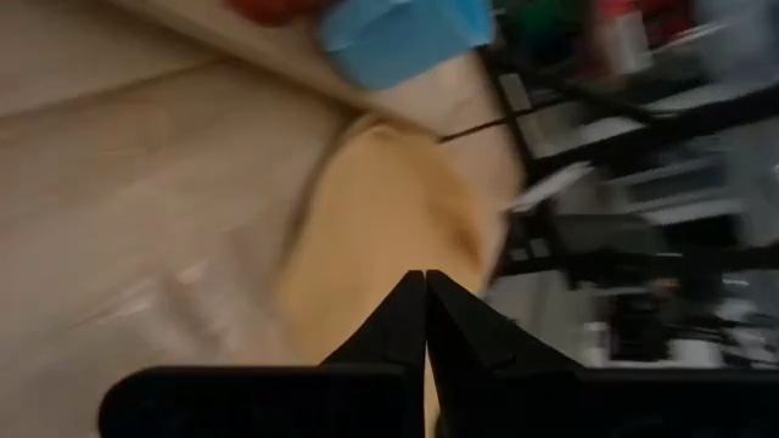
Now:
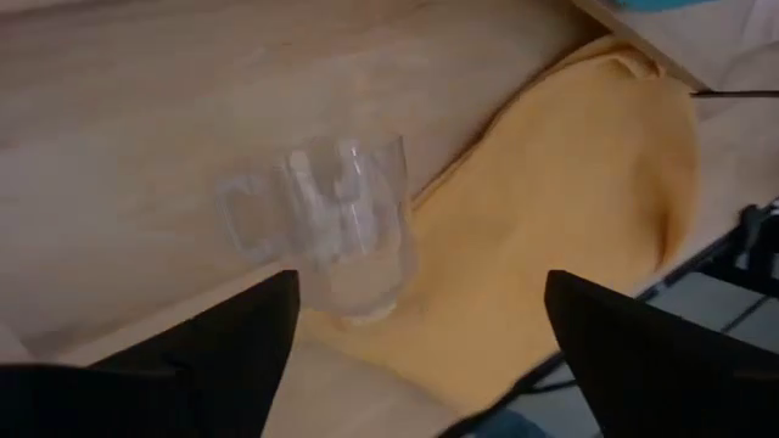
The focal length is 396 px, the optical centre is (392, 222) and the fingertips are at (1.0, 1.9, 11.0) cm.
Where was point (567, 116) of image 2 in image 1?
[362, 181]
